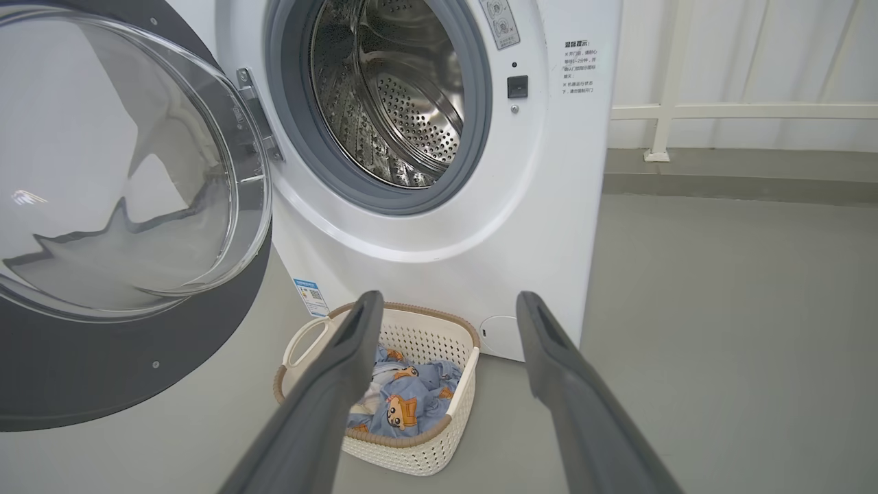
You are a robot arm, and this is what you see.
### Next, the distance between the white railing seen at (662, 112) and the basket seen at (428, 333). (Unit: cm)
93.9 cm

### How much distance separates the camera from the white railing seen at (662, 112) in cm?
95.2 cm

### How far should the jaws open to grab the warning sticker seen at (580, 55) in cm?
3.1 cm

